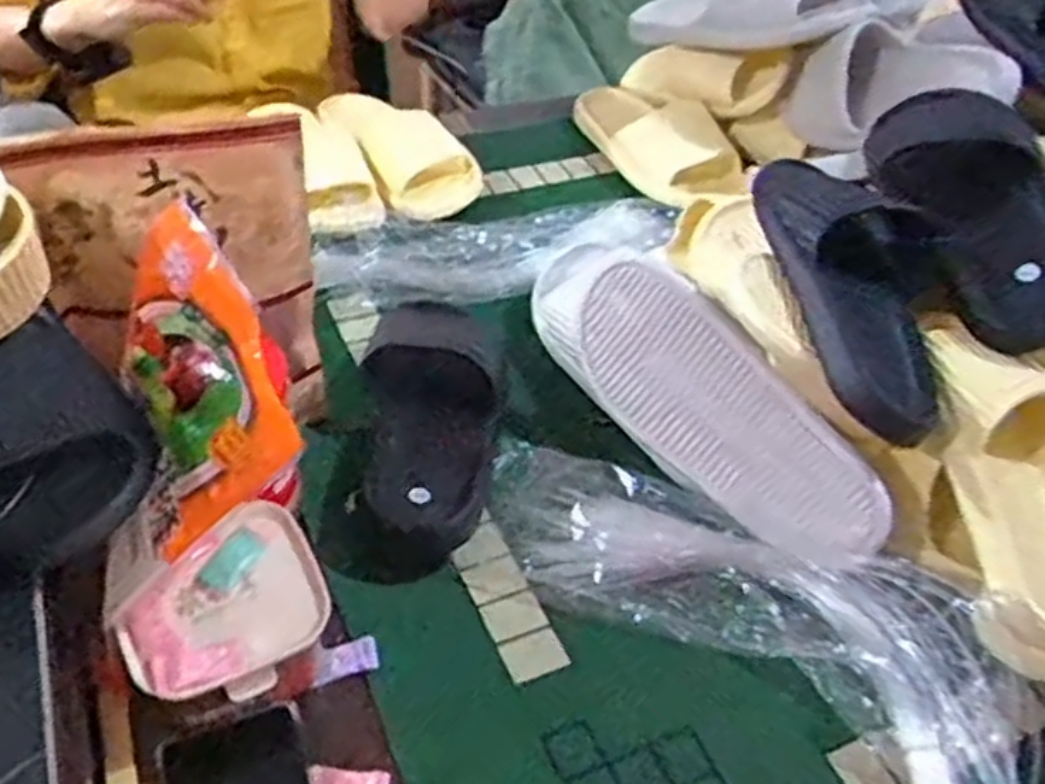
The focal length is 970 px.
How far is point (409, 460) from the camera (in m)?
0.701
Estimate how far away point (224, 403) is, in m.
0.517
